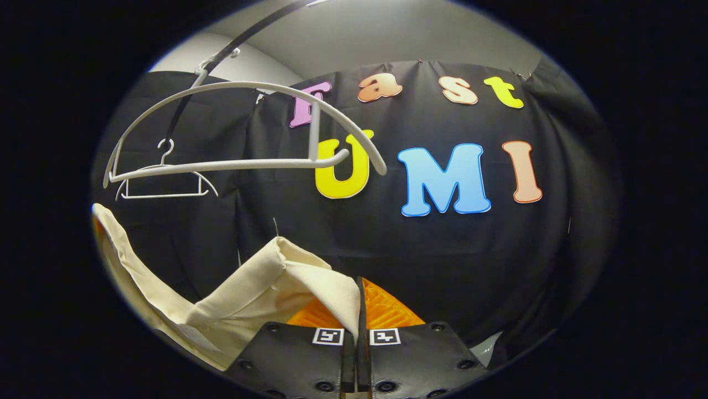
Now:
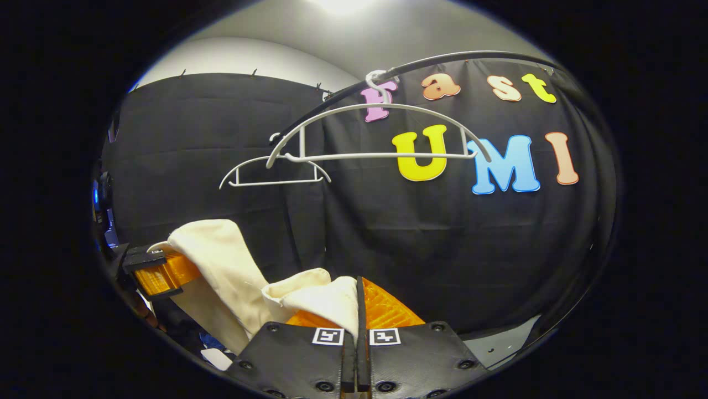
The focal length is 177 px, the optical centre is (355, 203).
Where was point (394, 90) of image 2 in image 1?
[327, 91]
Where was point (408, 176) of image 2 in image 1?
[324, 192]
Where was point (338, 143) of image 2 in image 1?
[256, 151]
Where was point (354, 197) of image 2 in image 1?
[265, 215]
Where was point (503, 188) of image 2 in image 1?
[442, 209]
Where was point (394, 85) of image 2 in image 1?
[328, 86]
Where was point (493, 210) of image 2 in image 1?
[427, 235]
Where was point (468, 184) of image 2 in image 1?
[397, 203]
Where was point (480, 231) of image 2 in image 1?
[412, 261]
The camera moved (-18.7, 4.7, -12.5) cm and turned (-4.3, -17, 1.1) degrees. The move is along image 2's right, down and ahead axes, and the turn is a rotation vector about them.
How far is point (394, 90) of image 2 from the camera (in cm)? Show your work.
Match in image 1: (327, 91)
Lens distortion: too large to triangulate
Depth by eye: about 90.9 cm
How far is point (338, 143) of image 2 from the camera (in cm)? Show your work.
Match in image 1: (256, 151)
Lens distortion: too large to triangulate
Depth by eye: about 110.2 cm
